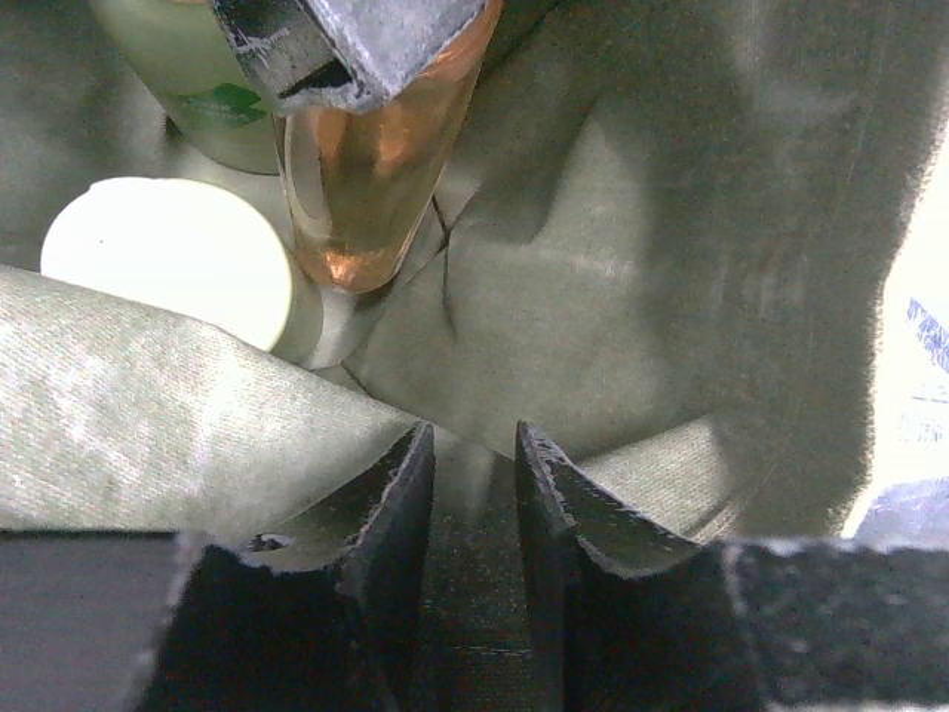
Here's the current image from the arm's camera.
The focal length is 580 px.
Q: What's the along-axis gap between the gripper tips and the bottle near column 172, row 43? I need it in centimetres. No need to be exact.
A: 11
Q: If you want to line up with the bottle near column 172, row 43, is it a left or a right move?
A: left
